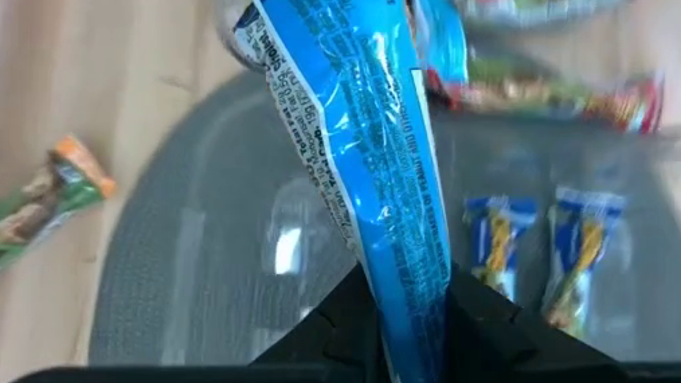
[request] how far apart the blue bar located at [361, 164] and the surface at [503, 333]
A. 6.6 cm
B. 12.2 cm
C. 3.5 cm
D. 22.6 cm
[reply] C. 3.5 cm
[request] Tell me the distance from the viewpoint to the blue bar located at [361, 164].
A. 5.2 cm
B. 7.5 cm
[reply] B. 7.5 cm
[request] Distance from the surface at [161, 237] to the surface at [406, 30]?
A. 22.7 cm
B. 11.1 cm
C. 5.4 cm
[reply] A. 22.7 cm
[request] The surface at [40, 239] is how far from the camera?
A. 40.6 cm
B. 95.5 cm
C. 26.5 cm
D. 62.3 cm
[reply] C. 26.5 cm
